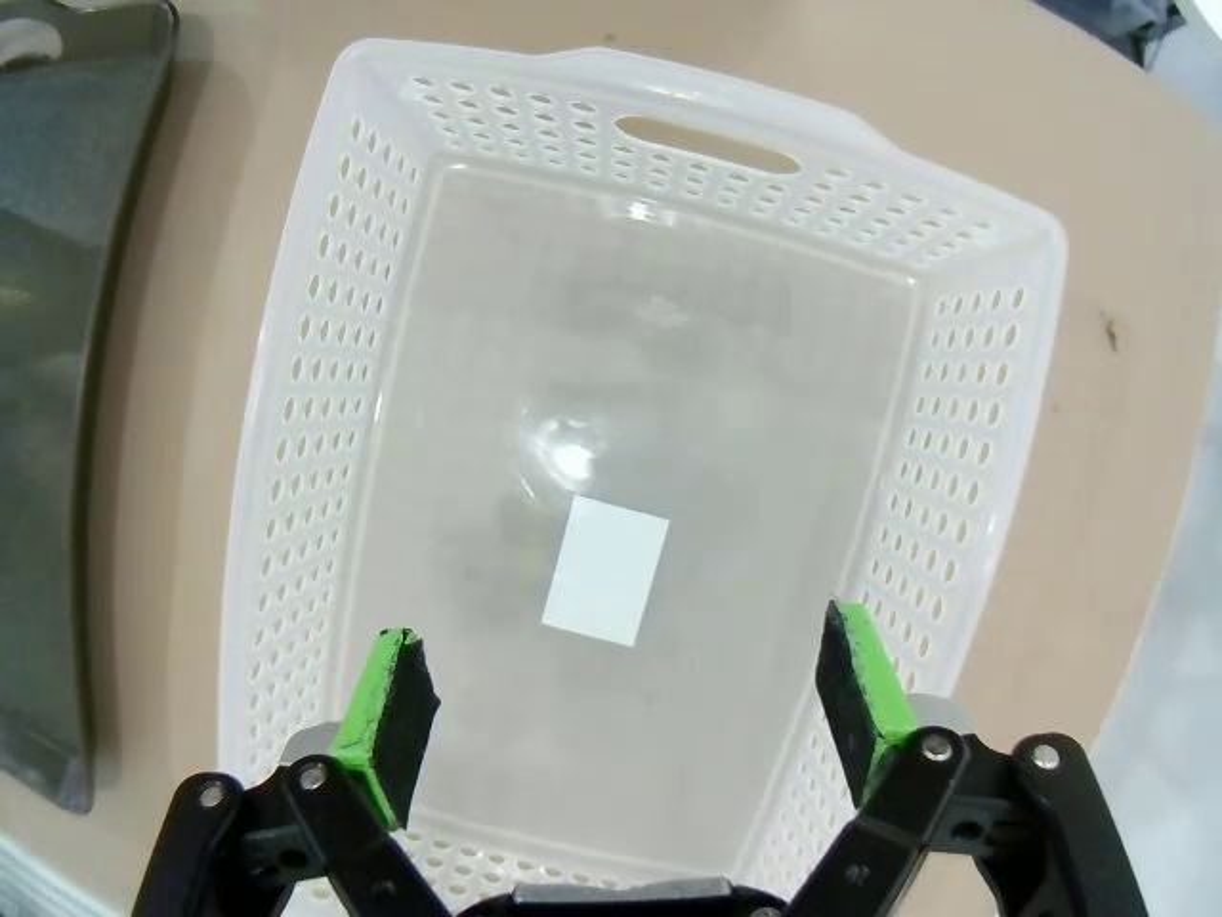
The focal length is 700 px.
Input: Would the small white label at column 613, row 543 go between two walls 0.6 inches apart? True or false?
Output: False
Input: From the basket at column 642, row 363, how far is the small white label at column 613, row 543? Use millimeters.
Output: 66
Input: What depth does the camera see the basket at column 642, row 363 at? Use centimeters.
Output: 24.4
